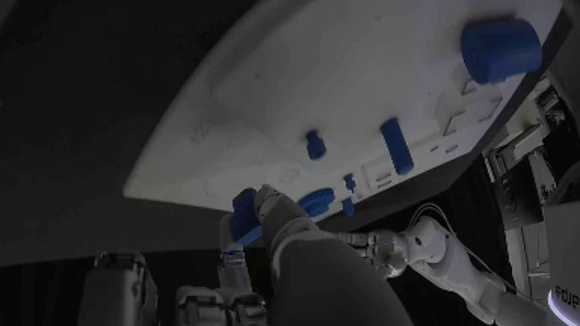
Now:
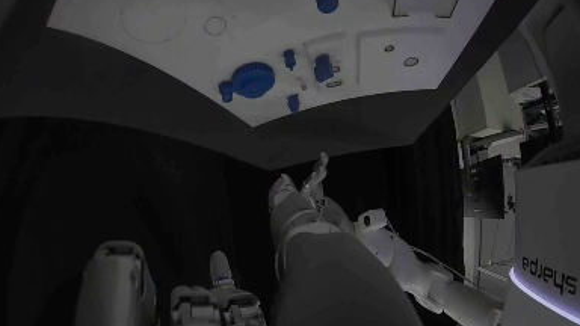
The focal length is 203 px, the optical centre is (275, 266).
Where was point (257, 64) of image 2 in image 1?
[320, 191]
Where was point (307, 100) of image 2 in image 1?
[360, 198]
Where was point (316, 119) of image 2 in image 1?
[364, 206]
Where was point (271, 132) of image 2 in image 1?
[323, 224]
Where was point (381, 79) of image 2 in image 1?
[424, 166]
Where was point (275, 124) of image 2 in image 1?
[328, 219]
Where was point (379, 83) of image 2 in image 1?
[422, 169]
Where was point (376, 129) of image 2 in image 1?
[416, 192]
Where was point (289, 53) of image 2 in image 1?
[349, 177]
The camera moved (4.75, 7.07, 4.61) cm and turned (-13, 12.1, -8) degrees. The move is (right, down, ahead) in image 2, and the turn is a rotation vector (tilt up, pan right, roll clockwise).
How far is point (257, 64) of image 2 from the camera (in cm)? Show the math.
Match in image 1: (320, 191)
Lens distortion: too large to triangulate
Estimated depth ≈ 21.5 cm
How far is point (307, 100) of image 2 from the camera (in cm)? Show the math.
Match in image 1: (360, 198)
Lens distortion: too large to triangulate
Estimated depth ≈ 32.3 cm
